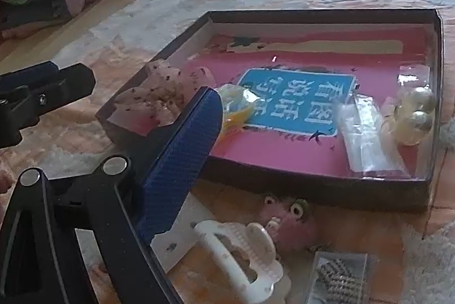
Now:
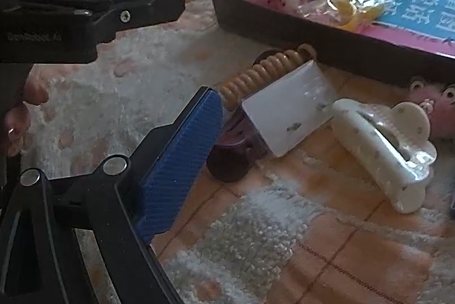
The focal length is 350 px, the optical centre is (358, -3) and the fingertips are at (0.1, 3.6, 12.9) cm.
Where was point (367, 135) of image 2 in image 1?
[220, 257]
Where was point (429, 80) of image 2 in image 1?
[280, 195]
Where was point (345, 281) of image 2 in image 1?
out of view
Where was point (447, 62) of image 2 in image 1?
[294, 176]
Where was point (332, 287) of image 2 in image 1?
out of view
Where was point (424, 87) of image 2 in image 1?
[274, 203]
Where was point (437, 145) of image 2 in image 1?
[286, 261]
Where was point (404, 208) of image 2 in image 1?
out of view
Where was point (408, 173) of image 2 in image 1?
[252, 295]
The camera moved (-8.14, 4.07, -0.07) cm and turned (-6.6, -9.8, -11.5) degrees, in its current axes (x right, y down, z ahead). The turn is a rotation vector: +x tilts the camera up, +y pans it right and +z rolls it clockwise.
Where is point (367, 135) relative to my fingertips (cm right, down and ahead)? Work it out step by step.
Same point in image 1: (220, 257)
Lens distortion: too large to triangulate
Depth by eye: about 17.3 cm
Right of the camera: about 0.5 cm
Down from the camera: about 7.2 cm
Offset = (right, down, depth) - fingertips = (0.5, 7.2, 17.3) - (0.1, 3.6, 12.9) = (0.4, 3.6, 4.4) cm
Between the fingers? no
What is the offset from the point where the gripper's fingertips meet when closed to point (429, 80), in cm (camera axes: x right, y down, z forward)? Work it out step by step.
Same point in image 1: (280, 195)
Lens distortion: too large to triangulate
Depth by eye: about 22.5 cm
Right of the camera: about 4.7 cm
Down from the camera: about 5.6 cm
Offset = (right, down, depth) - fingertips = (4.7, 5.6, 22.5) - (0.1, 3.6, 12.9) = (4.6, 2.0, 9.6) cm
Between the fingers? no
